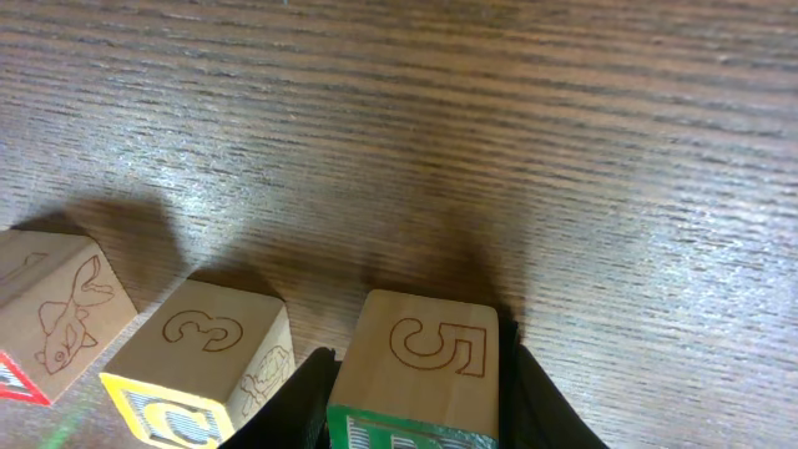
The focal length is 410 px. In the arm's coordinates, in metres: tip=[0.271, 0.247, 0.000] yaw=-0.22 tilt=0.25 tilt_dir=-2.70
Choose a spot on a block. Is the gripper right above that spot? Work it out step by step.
Block: pixel (67, 311)
Spot straight below the gripper: (403, 337)
Gap right in the image: about -0.082 m
Gap up in the image: about 0.008 m
Image right, in the arm's axes = (cos(yaw), sin(yaw)) = (cos(-0.22), sin(-0.22)) = (0.976, -0.218)
Image up, in the arm's axes = (-sin(yaw), cos(yaw)) = (0.218, 0.976)
Move = gap right * image right + gap up * image up = -0.082 * (0.976, -0.218) + 0.008 * (0.218, 0.976) = (-0.078, 0.026) m
New position = tip + move = (0.271, 0.247) + (-0.078, 0.026) = (0.193, 0.273) m
Length of the move = sqrt((-0.078)^2 + 0.026^2) = 0.082 m
Lined up (within 0.02 m)? 0.082 >= 0.02, so no
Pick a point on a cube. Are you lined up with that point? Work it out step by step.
Cube: pixel (414, 398)
Spot straight below the gripper: (403, 337)
Gap right in the image: about 0.007 m
Gap up in the image: about 0.015 m (as if seen from straight overhead; perspective puts the point's pixel below the landing spot)
Image right, in the arm's axes = (cos(yaw), sin(yaw)) = (cos(-0.22), sin(-0.22)) = (0.976, -0.218)
Image up, in the arm's axes = (-sin(yaw), cos(yaw)) = (0.218, 0.976)
Move = gap right * image right + gap up * image up = 0.007 * (0.976, -0.218) + 0.015 * (0.218, 0.976) = (0.010, 0.013) m
New position = tip + move = (0.271, 0.247) + (0.010, 0.013) = (0.281, 0.260) m
Length of the move = sqrt(0.010^2 + 0.013^2) = 0.016 m
Lined up (within 0.02 m)? 0.016 < 0.02, so yes
